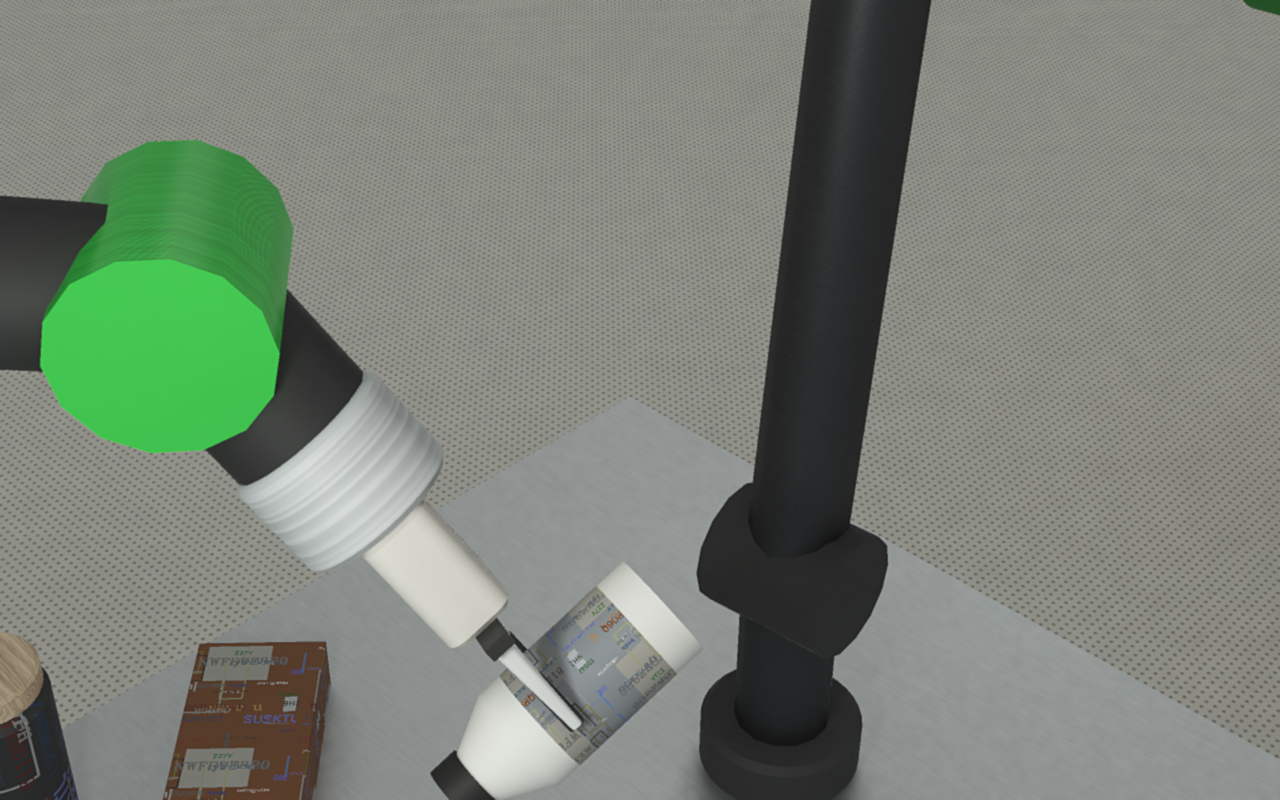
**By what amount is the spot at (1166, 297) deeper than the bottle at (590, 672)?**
Behind the bottle at (590, 672), at a greater camera distance, sits the spot at (1166, 297), by 8 feet.

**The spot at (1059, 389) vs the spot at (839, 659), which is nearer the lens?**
Of the spot at (1059, 389) and the spot at (839, 659), the lower depth value goes to the spot at (839, 659).

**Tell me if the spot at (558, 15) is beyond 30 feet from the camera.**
No

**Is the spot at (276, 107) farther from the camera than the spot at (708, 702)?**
Yes

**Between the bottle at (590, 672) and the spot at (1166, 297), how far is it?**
Going straight from the spot at (1166, 297) to the bottle at (590, 672) covers 9 feet.

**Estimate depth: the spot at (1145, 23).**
From the viewpoint of this photo, the spot at (1145, 23) is 14 feet away.

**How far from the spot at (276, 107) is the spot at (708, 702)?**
The estimated distance from the spot at (276, 107) to the spot at (708, 702) is 10 feet.

